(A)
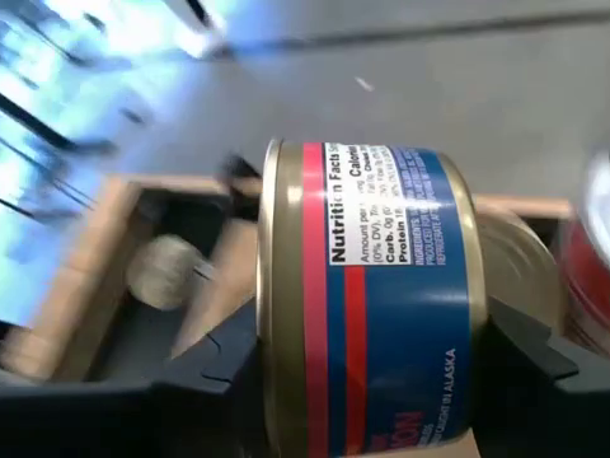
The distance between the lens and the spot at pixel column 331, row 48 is 200.6 cm.
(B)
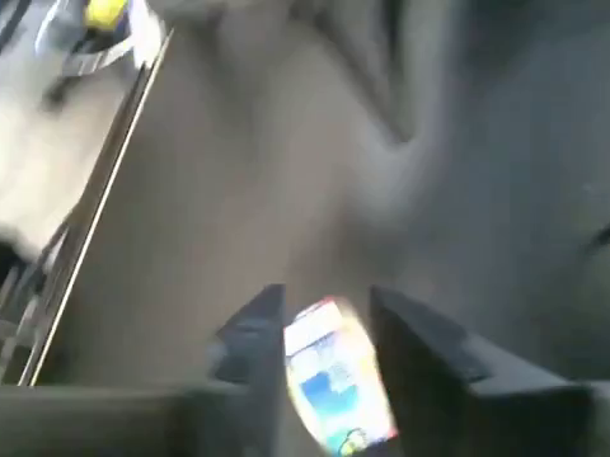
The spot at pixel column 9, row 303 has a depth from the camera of 30.5 cm.
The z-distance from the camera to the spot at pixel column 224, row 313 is 31.3 cm.
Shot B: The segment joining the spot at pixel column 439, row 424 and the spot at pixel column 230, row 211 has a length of 30.1 cm.
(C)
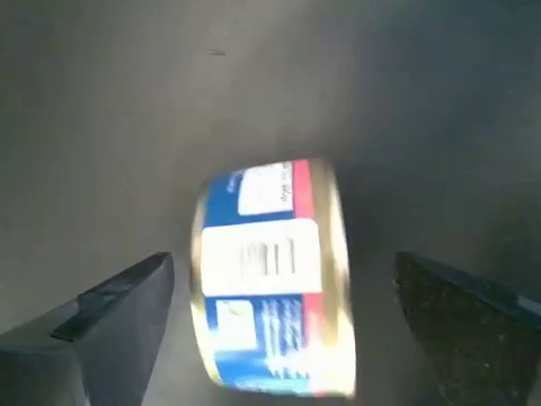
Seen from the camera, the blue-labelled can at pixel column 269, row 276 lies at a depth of 10.8 cm.
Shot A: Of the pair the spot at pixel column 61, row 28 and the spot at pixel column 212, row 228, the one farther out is the spot at pixel column 61, row 28.
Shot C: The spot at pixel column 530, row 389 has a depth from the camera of 6.3 cm.
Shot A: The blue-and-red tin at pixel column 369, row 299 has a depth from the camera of 7.6 cm.
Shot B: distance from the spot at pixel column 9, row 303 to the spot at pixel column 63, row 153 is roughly 137.1 cm
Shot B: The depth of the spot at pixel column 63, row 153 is 146.4 cm.
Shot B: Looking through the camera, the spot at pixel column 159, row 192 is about 37.1 cm away.
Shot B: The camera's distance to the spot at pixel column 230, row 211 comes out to 35.2 cm.
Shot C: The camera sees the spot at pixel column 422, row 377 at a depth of 19.4 cm.
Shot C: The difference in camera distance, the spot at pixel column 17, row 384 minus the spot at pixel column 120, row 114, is -14.6 cm.
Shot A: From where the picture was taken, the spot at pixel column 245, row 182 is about 57.6 cm away.
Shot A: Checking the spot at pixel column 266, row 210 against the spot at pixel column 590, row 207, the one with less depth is the spot at pixel column 266, row 210.
